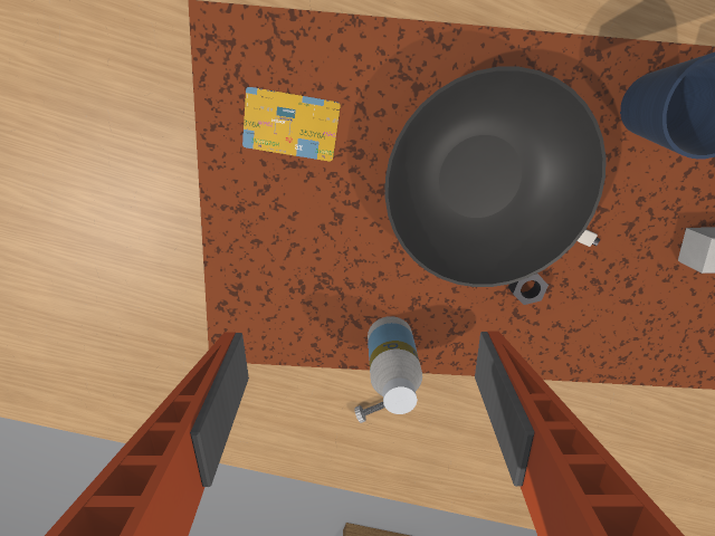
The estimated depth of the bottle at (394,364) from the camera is 406 mm.
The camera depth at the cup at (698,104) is 383 mm.
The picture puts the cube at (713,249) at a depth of 421 mm.
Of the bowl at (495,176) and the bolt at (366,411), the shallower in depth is the bowl.
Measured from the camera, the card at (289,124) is 407 mm away.
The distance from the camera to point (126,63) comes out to 387 mm.
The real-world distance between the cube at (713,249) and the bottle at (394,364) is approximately 326 mm.
